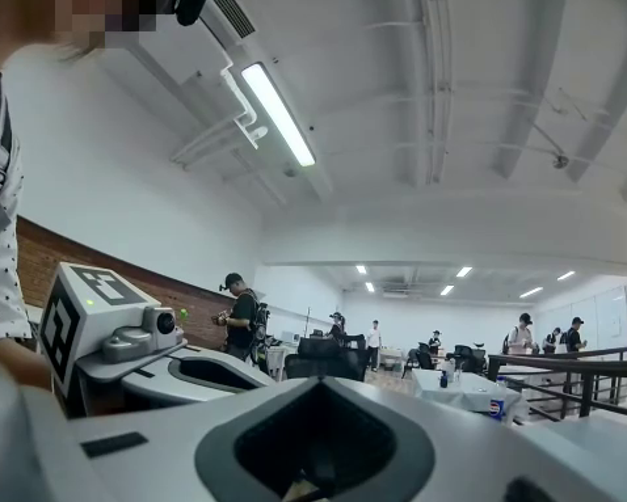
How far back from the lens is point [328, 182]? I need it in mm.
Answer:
Maybe 2970 mm.
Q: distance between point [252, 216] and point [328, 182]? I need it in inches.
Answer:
About 56.6 in, straight-line.
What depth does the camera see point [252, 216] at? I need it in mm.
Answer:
Maybe 3424 mm.
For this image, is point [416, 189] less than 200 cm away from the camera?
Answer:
No.
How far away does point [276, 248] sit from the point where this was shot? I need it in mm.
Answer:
Roughly 3386 mm from the viewpoint.
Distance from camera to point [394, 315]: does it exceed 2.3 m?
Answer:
Yes.
